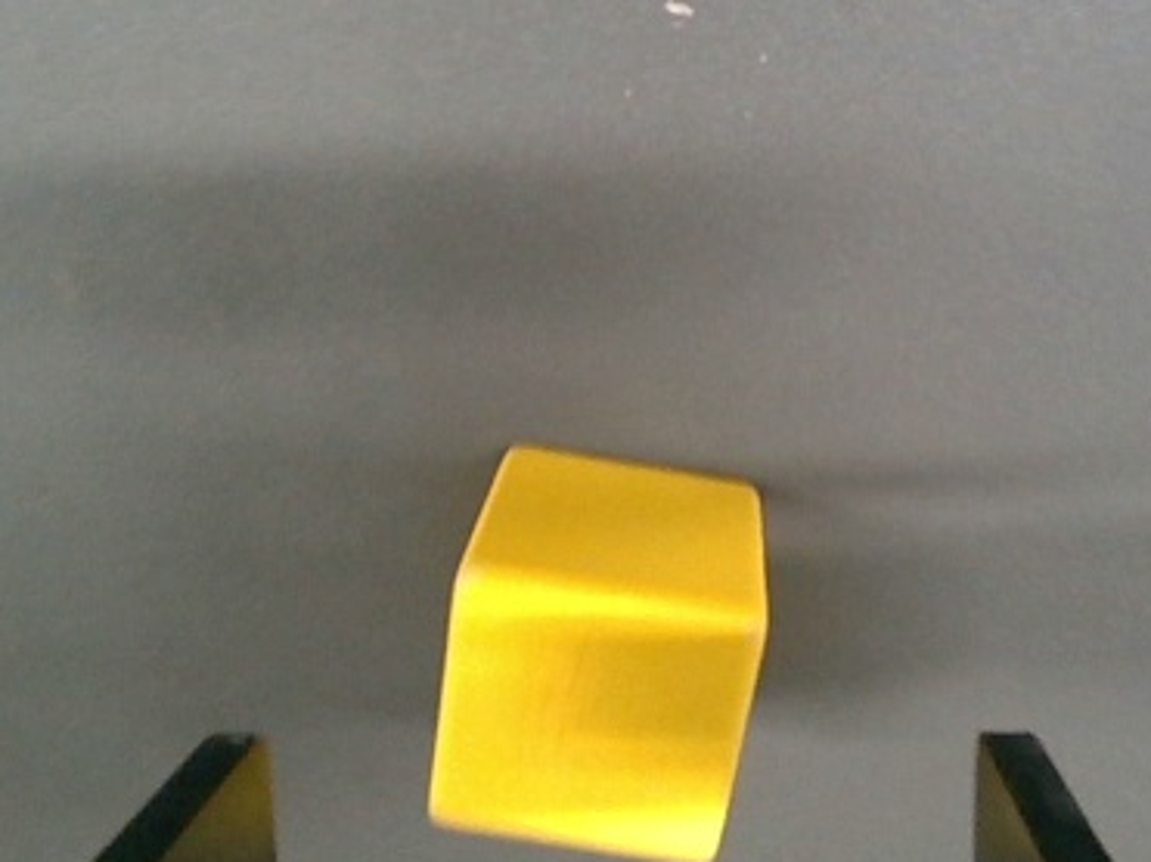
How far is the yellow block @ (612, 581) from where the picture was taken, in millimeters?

188mm

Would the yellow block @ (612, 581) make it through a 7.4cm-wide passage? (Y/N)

Y

